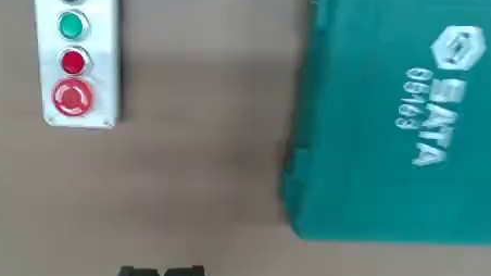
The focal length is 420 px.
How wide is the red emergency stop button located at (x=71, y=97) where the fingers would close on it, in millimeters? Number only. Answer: 39
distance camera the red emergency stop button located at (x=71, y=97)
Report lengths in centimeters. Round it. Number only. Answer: 41
